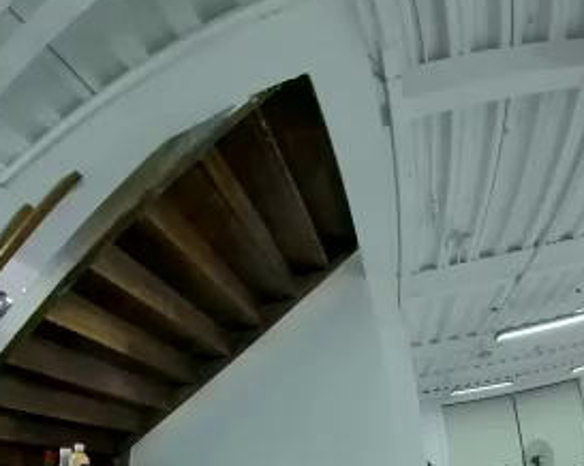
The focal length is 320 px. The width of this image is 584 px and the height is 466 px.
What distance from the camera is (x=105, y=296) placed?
1235mm

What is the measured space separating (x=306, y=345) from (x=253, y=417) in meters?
0.562

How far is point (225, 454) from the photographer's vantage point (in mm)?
1597

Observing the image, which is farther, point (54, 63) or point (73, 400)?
point (73, 400)

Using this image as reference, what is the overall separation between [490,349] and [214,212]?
4.483m

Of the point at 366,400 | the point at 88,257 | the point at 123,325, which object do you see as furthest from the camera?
the point at 366,400

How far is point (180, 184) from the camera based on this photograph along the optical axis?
1247 mm

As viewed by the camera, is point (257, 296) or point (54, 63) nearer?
point (54, 63)

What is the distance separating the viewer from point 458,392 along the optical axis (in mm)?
5527

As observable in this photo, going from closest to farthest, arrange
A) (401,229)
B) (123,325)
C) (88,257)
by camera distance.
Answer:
(88,257), (123,325), (401,229)

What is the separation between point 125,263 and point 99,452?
4.848ft

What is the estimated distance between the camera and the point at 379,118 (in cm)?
133.5

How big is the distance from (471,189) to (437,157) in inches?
16.32

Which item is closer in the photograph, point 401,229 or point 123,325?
point 123,325

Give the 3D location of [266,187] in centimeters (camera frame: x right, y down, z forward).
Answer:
(-11.5, -21.5, 155.0)

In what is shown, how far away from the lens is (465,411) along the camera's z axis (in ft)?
19.387

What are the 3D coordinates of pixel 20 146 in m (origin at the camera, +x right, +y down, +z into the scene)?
(-1.329, -0.537, 1.332)

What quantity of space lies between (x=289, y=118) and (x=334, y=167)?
1.286 ft

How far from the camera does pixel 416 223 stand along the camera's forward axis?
7.516 feet

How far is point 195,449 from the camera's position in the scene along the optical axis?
1640mm

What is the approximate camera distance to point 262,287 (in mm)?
1932

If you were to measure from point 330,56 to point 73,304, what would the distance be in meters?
1.356

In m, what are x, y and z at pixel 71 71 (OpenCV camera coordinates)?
(-0.869, -0.746, 1.174)
